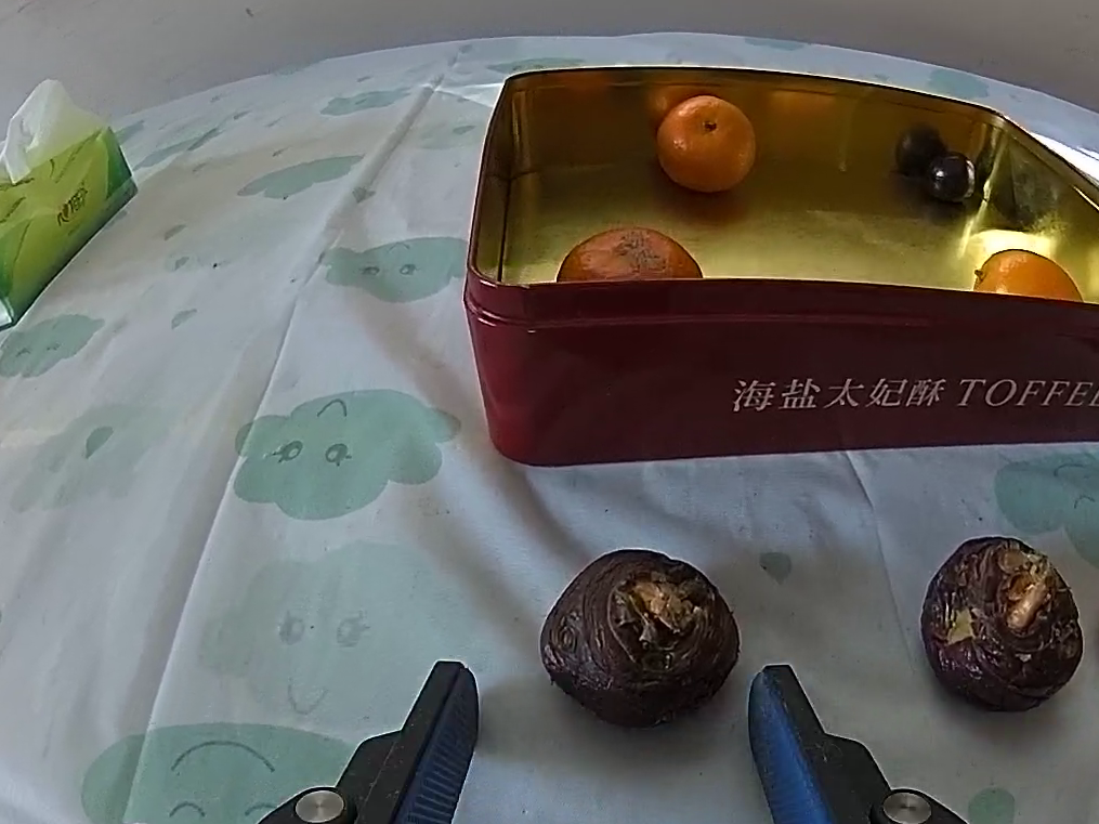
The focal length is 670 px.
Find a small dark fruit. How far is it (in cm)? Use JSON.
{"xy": [639, 639], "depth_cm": 11.5}
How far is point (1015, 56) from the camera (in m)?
0.51
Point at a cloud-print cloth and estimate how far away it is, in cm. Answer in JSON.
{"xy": [128, 556], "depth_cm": 14.6}
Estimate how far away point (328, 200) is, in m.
0.27
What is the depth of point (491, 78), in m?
0.38
